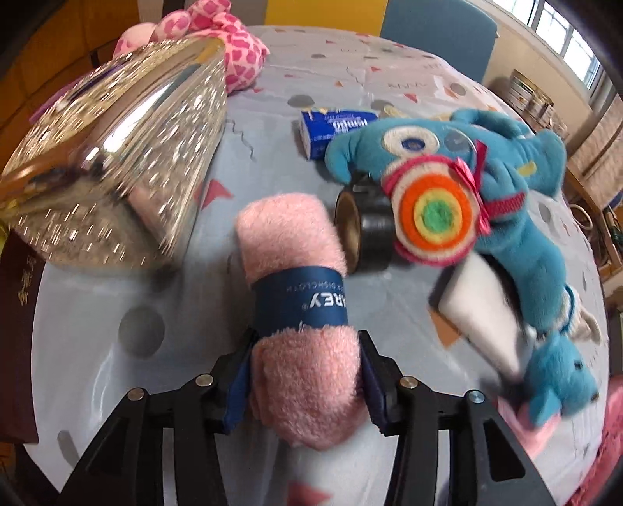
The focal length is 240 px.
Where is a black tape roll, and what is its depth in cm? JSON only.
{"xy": [364, 215], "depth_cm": 11.1}
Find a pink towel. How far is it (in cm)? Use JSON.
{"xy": [306, 371], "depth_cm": 8.2}
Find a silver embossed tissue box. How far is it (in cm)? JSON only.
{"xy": [159, 104], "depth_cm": 6.6}
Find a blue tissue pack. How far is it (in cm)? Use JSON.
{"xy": [321, 125], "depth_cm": 16.8}
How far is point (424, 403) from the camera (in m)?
0.060
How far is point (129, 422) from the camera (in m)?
0.045
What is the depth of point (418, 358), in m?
0.125
